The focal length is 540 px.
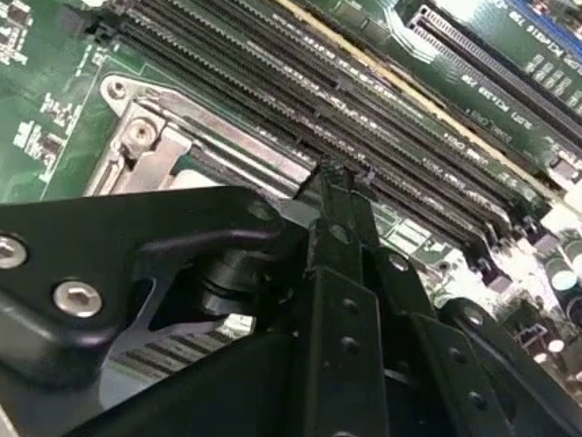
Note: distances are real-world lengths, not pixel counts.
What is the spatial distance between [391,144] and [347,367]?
10.4 centimetres

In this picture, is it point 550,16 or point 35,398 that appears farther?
point 550,16

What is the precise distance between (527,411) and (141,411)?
70 mm

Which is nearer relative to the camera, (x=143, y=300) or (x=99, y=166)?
(x=143, y=300)

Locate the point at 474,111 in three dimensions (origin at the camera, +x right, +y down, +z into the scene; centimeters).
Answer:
(5.5, -3.2, 16.1)

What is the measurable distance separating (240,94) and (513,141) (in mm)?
85

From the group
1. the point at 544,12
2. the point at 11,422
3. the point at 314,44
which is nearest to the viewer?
the point at 11,422

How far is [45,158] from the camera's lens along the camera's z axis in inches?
6.98

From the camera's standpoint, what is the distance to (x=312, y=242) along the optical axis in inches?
4.44

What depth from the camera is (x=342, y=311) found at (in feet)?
0.29

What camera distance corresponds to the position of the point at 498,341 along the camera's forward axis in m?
0.11

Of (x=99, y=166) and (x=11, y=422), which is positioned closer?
(x=11, y=422)

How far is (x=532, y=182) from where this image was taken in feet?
0.51

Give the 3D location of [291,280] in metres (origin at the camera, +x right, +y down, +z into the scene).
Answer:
(0.000, 0.013, 0.111)

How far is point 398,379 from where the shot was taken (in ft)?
0.30

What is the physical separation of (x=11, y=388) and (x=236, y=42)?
11.3cm

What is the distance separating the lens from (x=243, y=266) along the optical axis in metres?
0.11

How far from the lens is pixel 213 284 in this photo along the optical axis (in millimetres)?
107

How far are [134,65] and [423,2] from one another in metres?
0.08

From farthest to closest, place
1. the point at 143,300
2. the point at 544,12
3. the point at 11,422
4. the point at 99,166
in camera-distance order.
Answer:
the point at 99,166, the point at 544,12, the point at 143,300, the point at 11,422

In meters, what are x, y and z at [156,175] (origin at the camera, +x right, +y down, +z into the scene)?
(-0.043, -0.013, 0.171)

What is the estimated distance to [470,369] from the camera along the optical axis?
0.290 feet
